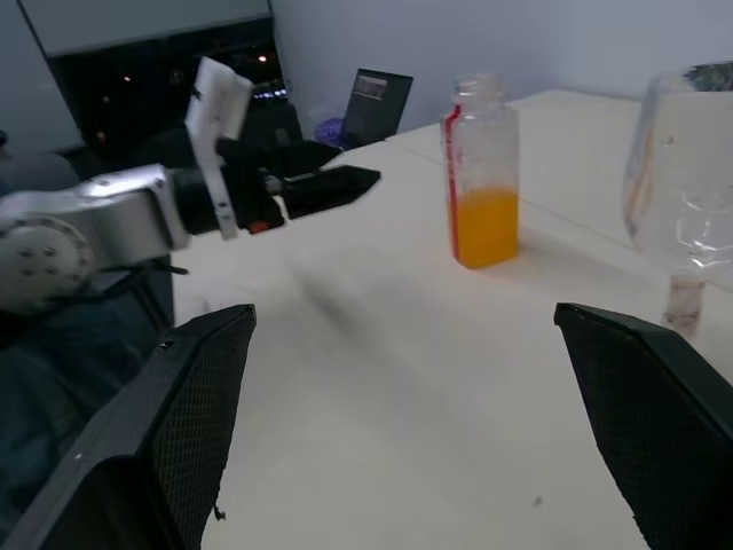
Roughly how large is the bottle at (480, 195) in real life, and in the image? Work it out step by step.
True size ~ 15.8 cm
Endpoints: (480, 76), (480, 267)
Apparent size = 267 - 76 = 191 px
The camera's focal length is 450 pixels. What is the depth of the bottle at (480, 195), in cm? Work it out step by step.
Distance = focal length * true size / apparent size = 450 * 15.8 / 191 = 37.2 cm
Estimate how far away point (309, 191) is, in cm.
31.3
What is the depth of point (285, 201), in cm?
31.2
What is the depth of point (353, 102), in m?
1.017
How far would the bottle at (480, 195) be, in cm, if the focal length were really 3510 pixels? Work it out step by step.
Distance = focal length * true size / apparent size = 3510 * 15.8 / 191 = 290.4 cm
